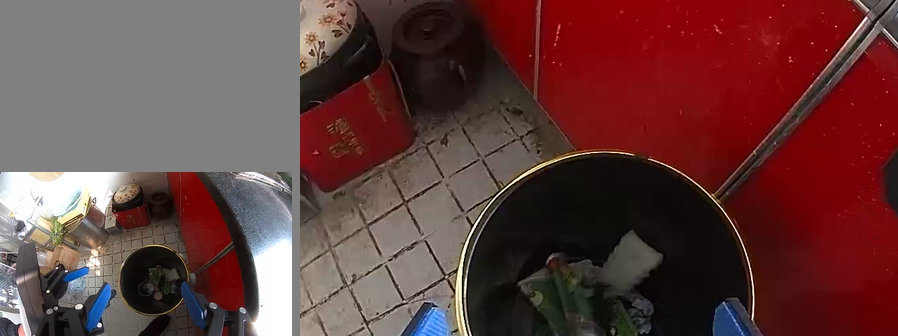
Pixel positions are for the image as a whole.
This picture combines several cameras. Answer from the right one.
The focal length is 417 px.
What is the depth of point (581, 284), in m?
0.490
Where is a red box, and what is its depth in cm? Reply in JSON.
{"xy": [343, 137], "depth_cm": 73.1}
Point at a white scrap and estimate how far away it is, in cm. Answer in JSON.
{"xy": [632, 260], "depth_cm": 47.0}
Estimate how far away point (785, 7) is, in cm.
26.3
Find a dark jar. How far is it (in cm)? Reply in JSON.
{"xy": [436, 56], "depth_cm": 78.6}
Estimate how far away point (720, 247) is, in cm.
36.5
